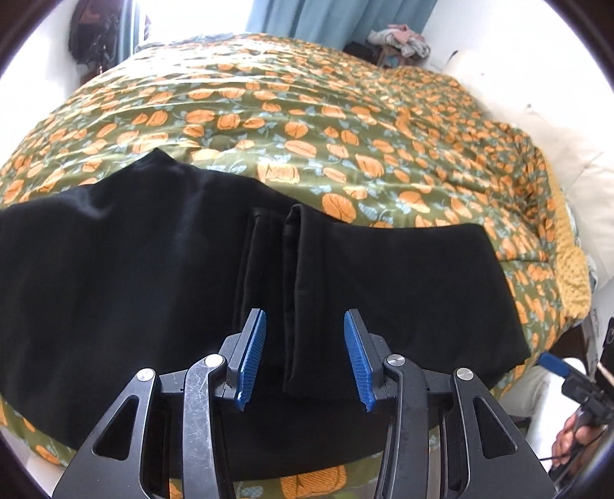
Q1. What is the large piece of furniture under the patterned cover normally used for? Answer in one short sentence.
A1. It is normally used for sleeping or resting.

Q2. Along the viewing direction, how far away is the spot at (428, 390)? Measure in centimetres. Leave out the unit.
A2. 6.2

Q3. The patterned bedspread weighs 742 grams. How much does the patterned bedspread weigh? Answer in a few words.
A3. 742 grams

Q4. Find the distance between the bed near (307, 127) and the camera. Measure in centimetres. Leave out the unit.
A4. 33.0

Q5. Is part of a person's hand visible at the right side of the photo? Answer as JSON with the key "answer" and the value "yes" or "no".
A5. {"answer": "yes"}

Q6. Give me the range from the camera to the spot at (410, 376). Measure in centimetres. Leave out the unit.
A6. 6.7

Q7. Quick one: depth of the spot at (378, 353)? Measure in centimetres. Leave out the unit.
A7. 8.3

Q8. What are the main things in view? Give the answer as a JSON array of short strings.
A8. ["bed", "patterned bedspread", "black clothing", "grippers with blue tips", "person's hand", "curtain", "pile of fabric"]

